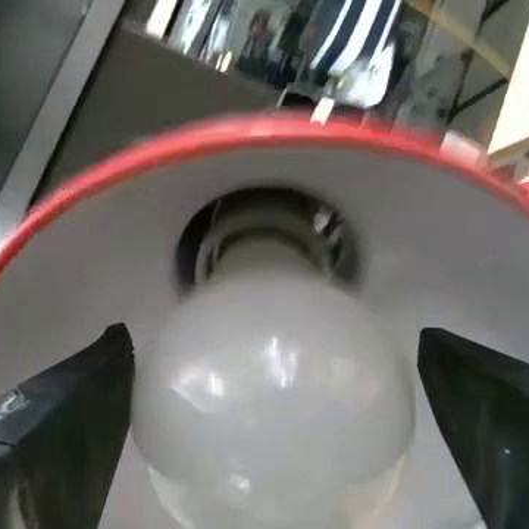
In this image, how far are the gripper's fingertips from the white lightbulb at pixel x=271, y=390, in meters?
~0.015m
